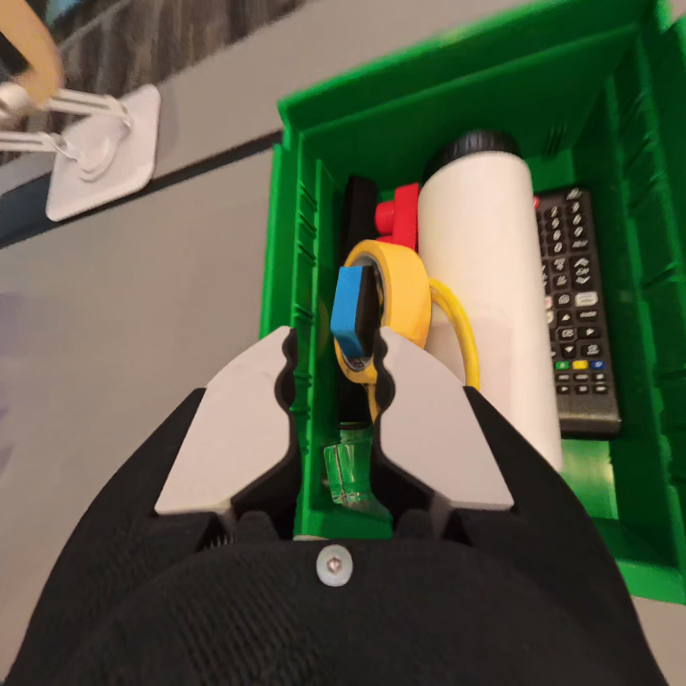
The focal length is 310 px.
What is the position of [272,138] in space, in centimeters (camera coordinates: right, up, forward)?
(-8.0, 23.1, 35.5)

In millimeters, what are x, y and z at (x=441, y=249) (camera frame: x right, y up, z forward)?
(59, 57, 191)

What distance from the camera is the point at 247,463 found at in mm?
70

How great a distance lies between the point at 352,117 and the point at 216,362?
0.25m

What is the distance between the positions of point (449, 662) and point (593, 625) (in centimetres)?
2.5

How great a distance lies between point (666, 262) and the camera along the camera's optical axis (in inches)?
5.96

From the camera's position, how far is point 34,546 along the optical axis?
1.178 ft

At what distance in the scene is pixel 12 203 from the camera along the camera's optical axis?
1.778 ft

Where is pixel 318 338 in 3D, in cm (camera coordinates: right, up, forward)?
(-1.9, 0.3, 23.7)

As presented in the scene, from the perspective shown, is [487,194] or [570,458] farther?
[570,458]

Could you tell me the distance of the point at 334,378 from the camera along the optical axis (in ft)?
0.84

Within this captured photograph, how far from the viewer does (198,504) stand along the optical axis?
0.06 m

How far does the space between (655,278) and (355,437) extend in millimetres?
201

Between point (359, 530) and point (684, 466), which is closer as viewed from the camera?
point (684, 466)

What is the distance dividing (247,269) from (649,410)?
330 mm

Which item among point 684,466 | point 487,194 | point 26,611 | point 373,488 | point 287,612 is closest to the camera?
point 287,612

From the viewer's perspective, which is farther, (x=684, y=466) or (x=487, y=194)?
(x=487, y=194)

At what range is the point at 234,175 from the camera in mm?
365

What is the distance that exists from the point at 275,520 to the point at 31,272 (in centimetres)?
56.8

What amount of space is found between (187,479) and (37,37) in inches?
16.14

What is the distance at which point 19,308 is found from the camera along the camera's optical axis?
46.9 cm

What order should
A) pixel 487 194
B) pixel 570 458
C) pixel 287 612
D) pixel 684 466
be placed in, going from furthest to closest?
pixel 570 458
pixel 487 194
pixel 684 466
pixel 287 612

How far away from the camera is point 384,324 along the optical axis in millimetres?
175
